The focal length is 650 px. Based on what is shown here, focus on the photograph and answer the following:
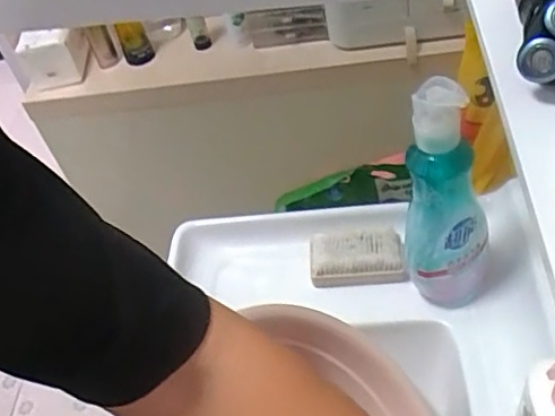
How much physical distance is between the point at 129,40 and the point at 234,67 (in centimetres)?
17.9

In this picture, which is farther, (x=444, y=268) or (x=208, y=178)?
(x=208, y=178)

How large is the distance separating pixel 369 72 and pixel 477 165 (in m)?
0.267

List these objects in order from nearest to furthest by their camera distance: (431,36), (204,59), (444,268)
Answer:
(444,268) < (431,36) < (204,59)

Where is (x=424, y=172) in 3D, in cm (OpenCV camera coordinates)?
(14.5, -3.5, 63.3)

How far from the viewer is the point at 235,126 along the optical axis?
1052mm

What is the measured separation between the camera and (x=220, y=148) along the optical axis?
1.050 m

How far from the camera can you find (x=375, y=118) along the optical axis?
103.8 centimetres

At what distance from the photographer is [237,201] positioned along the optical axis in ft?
3.406

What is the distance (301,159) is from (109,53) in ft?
1.243

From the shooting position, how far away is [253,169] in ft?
3.438

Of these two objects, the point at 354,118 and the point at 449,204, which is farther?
the point at 354,118

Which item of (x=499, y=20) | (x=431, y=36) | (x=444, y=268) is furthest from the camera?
(x=431, y=36)

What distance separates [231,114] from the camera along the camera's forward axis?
1053 millimetres

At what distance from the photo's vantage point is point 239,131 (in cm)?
105.2

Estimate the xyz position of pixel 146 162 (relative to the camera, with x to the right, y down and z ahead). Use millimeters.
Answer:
(-207, -72, 1031)

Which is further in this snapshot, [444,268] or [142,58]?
[142,58]

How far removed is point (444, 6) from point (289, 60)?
0.876 feet

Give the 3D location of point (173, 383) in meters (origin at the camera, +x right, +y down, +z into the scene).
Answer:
(-0.056, 0.095, 0.352)

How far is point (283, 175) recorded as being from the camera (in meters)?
1.045

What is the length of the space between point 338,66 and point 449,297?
1.516 ft

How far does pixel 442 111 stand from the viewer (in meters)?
0.605

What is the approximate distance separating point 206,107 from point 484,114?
44.8 cm
